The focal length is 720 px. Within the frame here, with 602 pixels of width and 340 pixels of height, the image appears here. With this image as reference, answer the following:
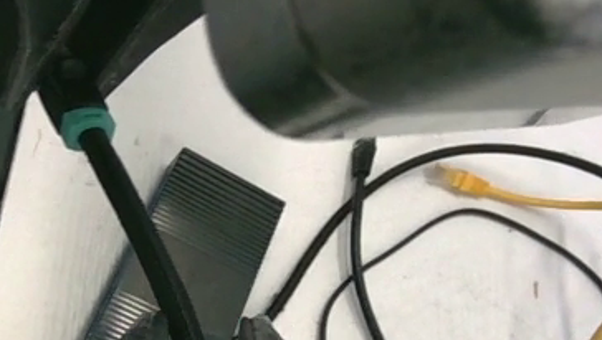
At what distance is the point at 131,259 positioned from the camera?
0.352 m

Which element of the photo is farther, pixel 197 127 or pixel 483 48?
pixel 197 127

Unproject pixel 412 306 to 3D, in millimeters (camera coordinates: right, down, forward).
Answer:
(67, 84, 446)

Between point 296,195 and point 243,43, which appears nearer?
point 243,43

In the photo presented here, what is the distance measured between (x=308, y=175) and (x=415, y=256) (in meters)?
0.086

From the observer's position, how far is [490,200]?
1.668ft

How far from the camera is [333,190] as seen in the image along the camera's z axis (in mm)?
453

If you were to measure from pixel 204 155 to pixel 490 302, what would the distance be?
0.685 feet

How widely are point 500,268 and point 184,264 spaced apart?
9.07 inches

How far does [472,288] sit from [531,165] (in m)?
0.117

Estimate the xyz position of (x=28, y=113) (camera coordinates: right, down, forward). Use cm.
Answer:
(-14.9, -3.1, 38.3)

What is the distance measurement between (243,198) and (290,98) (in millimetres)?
347

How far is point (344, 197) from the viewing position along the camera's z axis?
456 mm

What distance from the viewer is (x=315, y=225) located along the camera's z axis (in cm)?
43.8

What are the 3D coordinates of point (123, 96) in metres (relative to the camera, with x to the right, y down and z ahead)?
(-0.104, -0.043, 0.414)

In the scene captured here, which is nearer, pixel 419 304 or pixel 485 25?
pixel 485 25

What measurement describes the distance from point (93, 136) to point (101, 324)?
0.648 feet

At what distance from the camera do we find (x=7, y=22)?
154mm

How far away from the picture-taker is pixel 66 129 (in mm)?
156

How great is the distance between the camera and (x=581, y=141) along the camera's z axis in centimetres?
57.4

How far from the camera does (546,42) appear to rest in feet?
0.122
